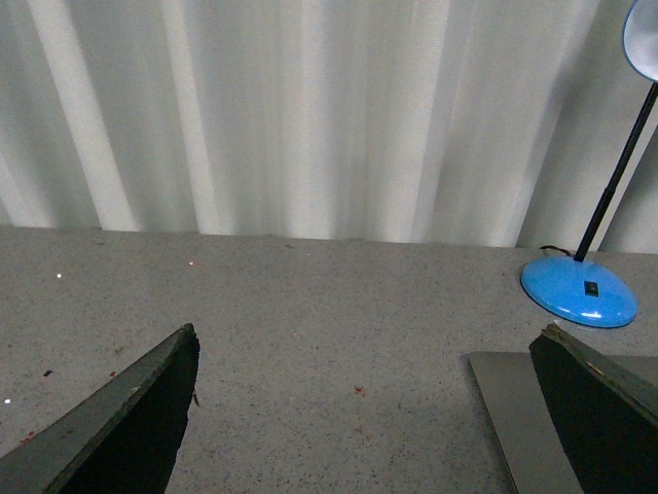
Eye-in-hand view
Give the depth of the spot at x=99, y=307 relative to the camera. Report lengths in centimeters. 48.3 centimeters.
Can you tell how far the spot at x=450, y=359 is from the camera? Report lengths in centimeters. 43.7 centimeters.
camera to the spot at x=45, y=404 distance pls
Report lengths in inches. 14.4 inches.
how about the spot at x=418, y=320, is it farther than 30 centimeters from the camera Yep.
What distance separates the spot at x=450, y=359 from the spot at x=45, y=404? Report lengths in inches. 15.4 inches.
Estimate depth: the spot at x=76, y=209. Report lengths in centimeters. 66.0 centimeters.
